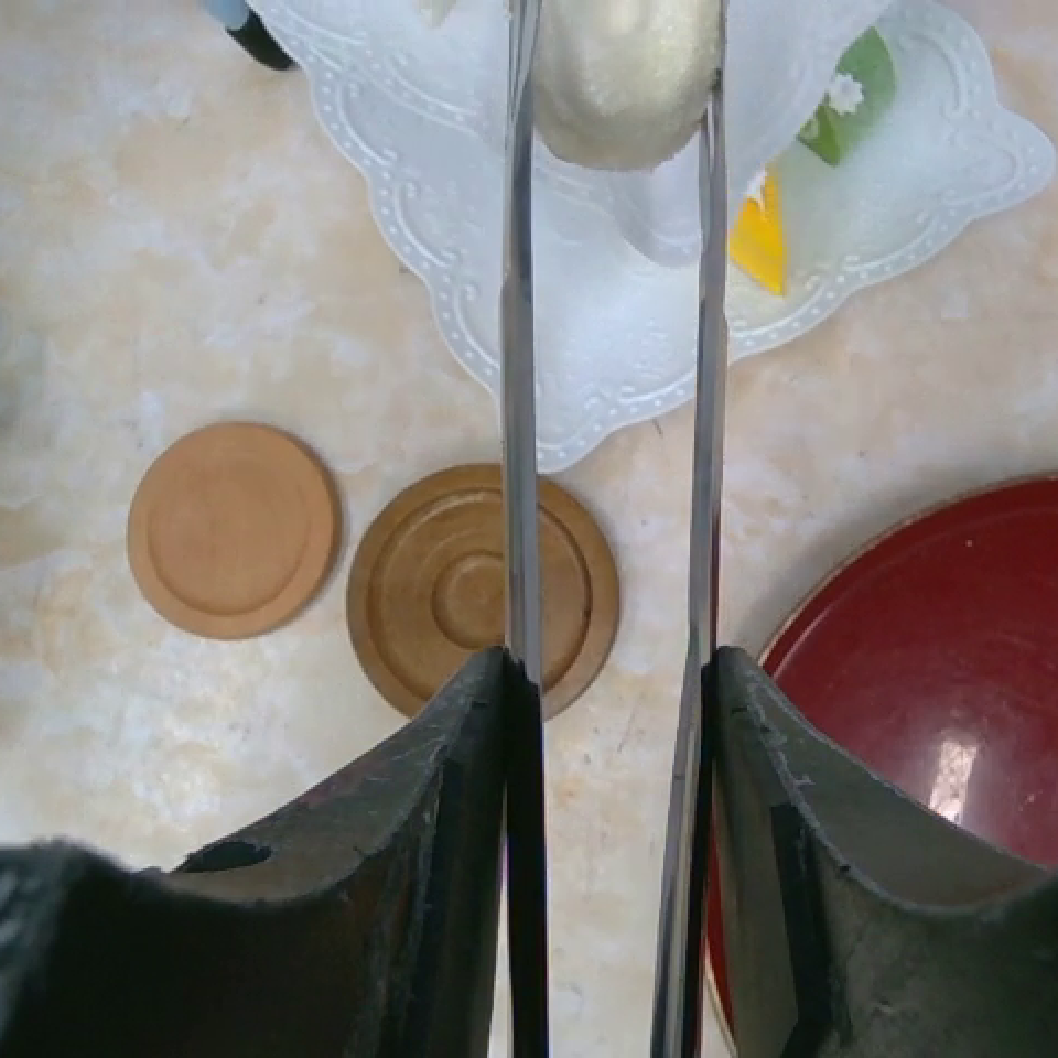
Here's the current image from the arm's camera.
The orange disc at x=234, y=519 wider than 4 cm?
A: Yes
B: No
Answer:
A
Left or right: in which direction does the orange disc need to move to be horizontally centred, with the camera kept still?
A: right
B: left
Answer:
A
